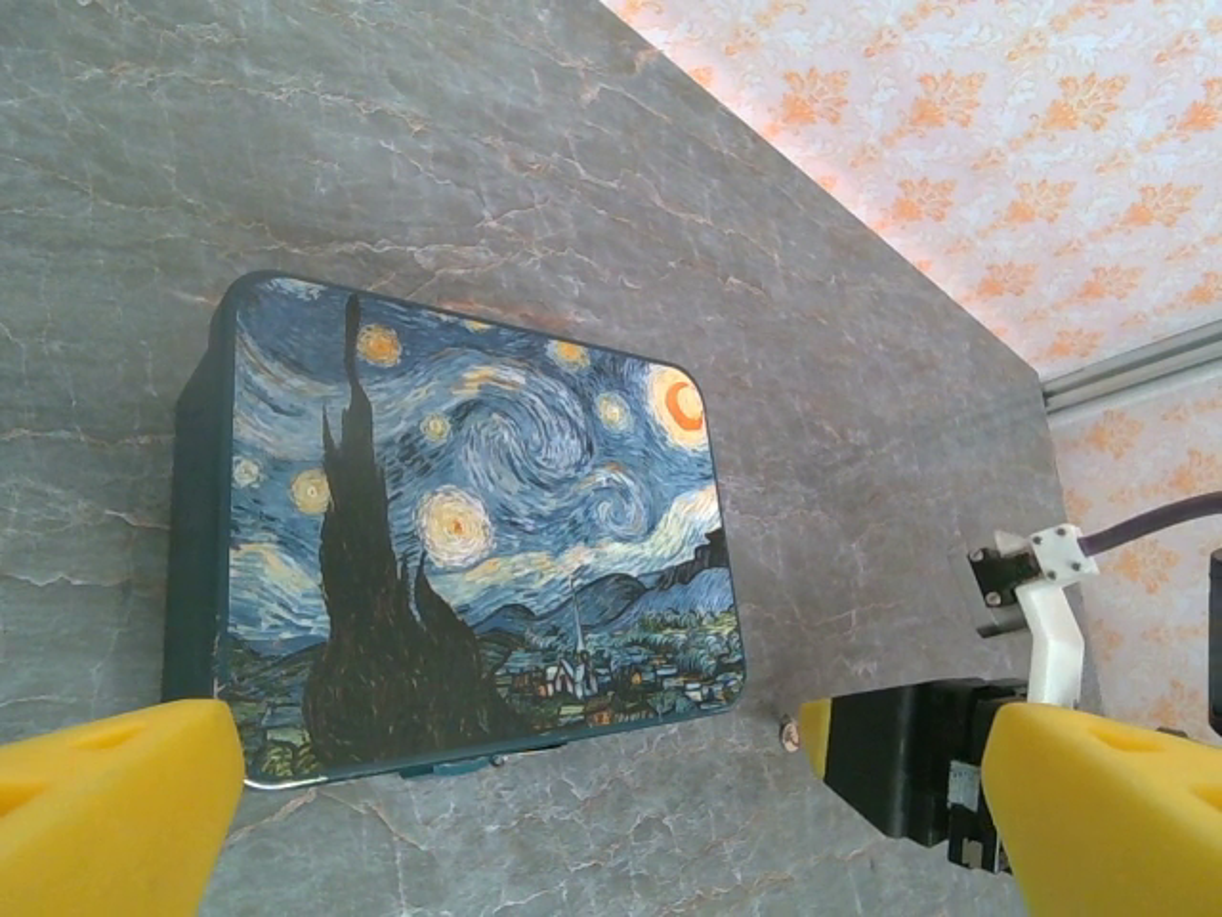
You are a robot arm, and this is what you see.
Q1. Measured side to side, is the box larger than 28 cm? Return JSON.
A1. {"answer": false}

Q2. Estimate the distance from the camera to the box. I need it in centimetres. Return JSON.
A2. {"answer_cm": 20.7}

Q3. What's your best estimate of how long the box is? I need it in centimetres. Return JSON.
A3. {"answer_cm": 17.9}

